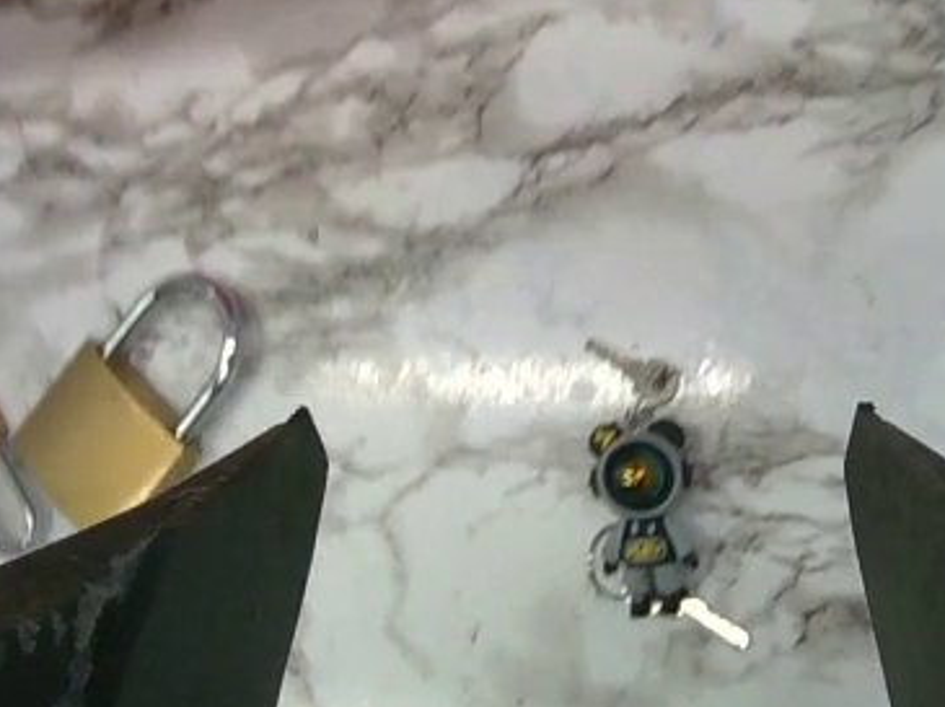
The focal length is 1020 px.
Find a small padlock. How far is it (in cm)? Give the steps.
Pixel: (102, 441)
Edges: (46, 497), (240, 303)
Span in pixels = √((240 - 46)² + (497 - 303)²) = 274 px
Actual span ≈ 10.0 cm
Depth = focal length · actual span / span in pixels = 1020 · 10.0 / 274 = 37.2 cm
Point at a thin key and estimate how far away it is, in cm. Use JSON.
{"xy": [695, 609], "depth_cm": 31.3}
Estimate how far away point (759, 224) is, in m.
0.328
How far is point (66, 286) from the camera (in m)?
0.411
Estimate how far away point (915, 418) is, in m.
0.303
